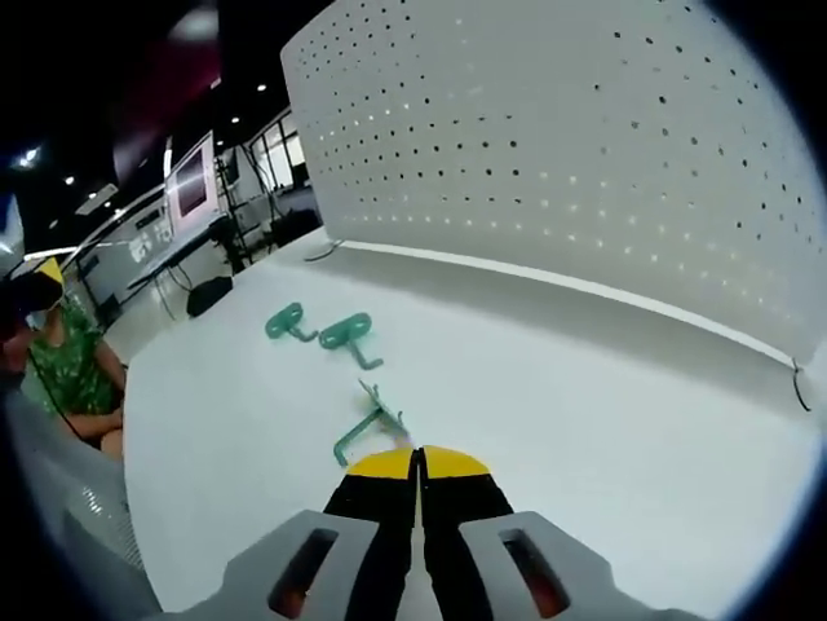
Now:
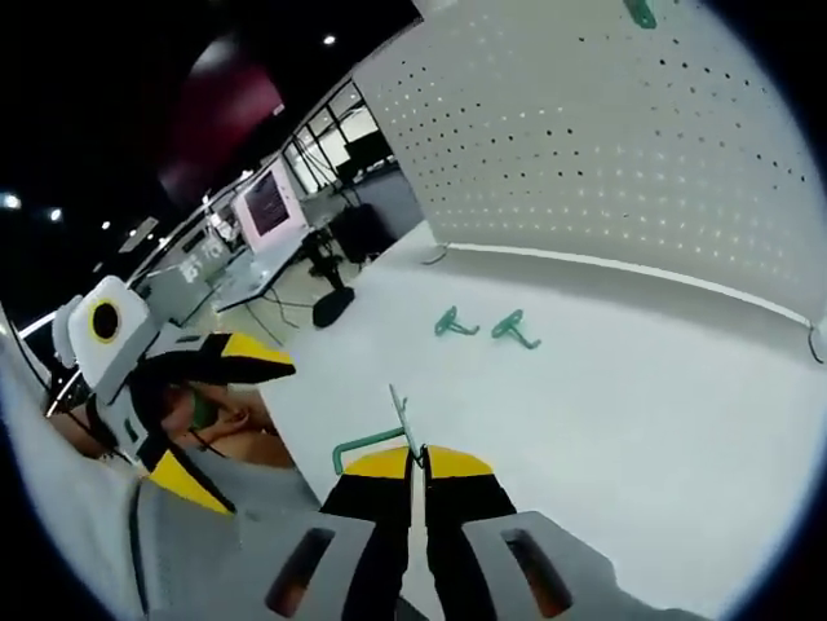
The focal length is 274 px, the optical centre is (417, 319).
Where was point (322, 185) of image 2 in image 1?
[278, 185]
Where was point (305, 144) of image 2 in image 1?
[271, 143]
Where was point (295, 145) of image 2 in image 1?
[263, 142]
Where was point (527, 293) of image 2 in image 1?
[397, 297]
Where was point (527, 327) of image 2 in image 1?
[375, 341]
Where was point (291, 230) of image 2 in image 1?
[205, 214]
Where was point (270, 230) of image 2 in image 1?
[190, 212]
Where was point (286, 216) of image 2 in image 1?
[204, 198]
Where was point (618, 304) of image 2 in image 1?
[521, 322]
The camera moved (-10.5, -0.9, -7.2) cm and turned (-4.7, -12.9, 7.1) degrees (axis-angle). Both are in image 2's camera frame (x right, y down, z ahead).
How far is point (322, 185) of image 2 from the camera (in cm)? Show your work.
Same point in image 1: (278, 185)
Lens distortion: too large to triangulate
Depth by eye: about 501.9 cm
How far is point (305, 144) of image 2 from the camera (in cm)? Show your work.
Same point in image 1: (271, 143)
Lens distortion: too large to triangulate
Depth by eye: about 461.3 cm
